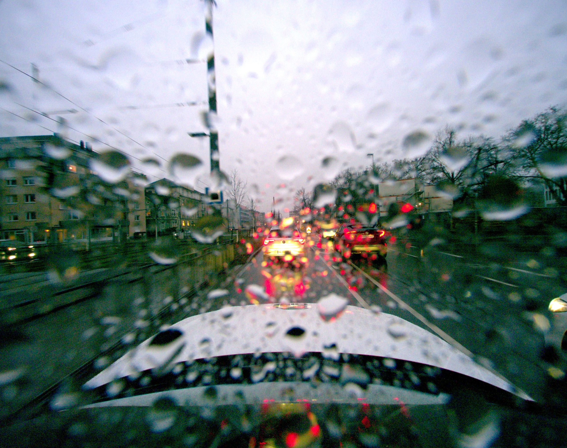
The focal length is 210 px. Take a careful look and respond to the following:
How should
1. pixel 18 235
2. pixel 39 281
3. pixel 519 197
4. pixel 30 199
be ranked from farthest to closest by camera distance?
pixel 30 199 > pixel 18 235 > pixel 519 197 > pixel 39 281

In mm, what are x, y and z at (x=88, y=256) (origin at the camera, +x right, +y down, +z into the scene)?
(-13445, 2247, 14304)

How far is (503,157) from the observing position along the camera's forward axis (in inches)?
754

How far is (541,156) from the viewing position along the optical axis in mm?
33190

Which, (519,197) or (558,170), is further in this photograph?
(558,170)

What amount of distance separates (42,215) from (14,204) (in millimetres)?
4793

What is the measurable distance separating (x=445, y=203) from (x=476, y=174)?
102ft

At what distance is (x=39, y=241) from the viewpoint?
112 feet

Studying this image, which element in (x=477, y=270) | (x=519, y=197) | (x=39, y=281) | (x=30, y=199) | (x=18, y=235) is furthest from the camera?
(x=30, y=199)

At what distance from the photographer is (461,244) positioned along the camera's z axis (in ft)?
68.4

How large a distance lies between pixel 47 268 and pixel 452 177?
32.9 metres

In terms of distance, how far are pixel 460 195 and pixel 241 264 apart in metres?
23.7

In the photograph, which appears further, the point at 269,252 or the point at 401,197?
the point at 401,197

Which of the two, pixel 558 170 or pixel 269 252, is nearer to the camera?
pixel 269 252

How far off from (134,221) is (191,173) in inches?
2110

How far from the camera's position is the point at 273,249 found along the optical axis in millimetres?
7923

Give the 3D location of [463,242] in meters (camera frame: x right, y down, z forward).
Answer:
(17.34, 1.93, 20.84)

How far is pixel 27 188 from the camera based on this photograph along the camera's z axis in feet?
110

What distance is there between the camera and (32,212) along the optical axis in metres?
31.8

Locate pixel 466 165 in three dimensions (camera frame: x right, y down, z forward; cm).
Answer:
(1791, -565, 2126)

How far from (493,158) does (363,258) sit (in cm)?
1989

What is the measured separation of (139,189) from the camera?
5134 cm

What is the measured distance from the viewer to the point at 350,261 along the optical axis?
27.0 feet
